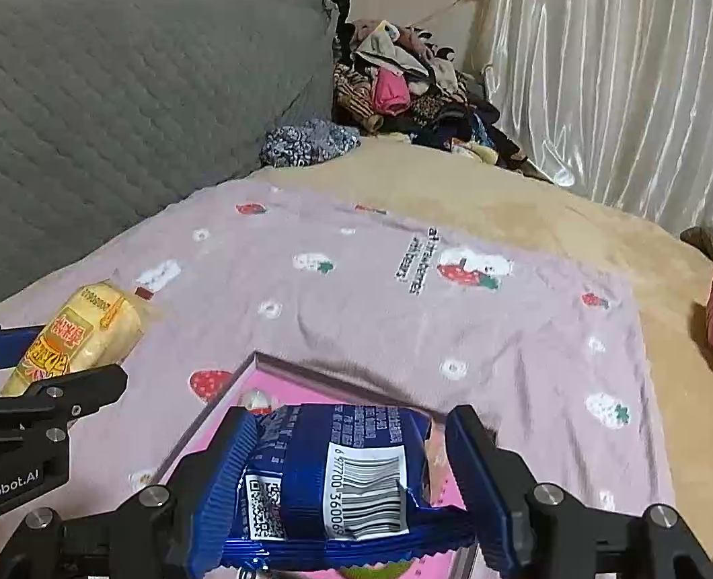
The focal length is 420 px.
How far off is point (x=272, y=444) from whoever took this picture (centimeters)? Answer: 10.8
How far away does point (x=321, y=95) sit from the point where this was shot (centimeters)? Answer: 153.7
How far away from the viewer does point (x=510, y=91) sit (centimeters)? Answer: 208.6
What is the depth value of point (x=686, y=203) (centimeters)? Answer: 201.0
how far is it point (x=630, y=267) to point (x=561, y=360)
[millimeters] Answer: 569
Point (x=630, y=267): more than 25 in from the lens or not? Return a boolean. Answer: True
